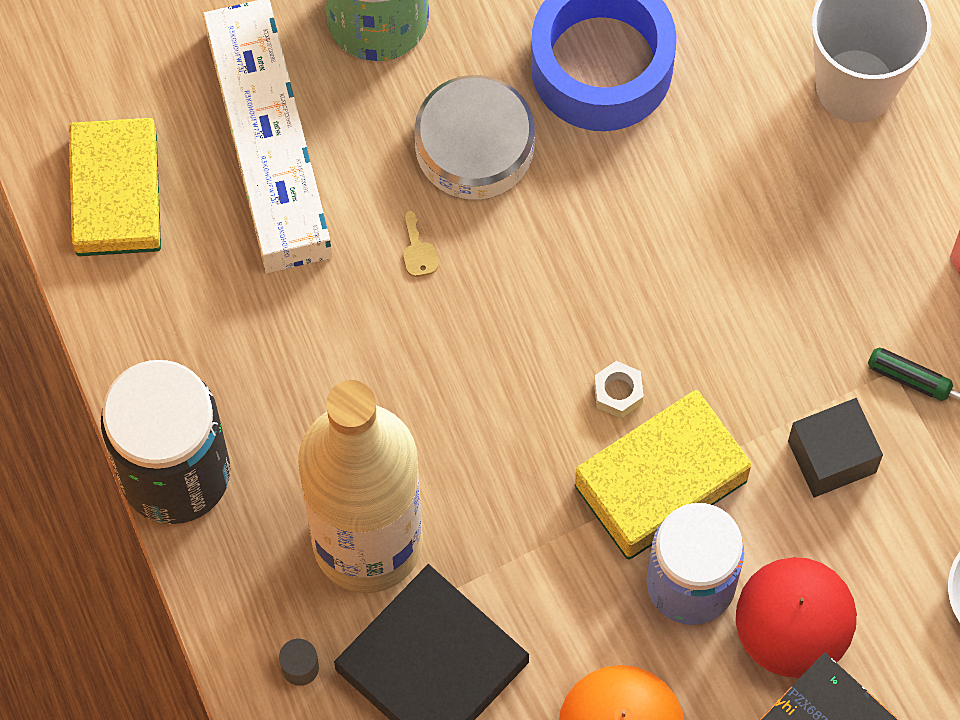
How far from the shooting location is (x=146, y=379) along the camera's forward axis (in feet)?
7.388

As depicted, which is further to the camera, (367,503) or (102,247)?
(102,247)

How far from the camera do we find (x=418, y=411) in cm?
239.1

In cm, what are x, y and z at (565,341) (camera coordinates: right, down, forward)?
(6.0, -1.3, 240.7)

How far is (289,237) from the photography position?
7.850ft

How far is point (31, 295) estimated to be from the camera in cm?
336.1

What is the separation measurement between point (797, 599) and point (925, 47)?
15.64 inches

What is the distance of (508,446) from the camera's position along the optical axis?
238.2cm

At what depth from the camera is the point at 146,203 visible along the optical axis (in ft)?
7.918

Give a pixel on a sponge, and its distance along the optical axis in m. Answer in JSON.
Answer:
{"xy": [114, 187], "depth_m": 2.417}

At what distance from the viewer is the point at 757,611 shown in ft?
7.465

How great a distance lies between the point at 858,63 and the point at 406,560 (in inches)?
19.66

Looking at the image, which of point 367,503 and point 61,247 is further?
point 61,247

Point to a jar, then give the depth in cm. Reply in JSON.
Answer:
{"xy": [695, 564], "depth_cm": 224.9}

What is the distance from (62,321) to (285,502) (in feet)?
0.680

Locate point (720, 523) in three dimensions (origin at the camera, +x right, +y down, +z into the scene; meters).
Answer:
(0.158, 0.108, 2.258)

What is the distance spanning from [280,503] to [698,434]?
0.958 ft

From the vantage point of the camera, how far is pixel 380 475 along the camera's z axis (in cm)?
215.0

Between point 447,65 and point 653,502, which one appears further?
point 447,65
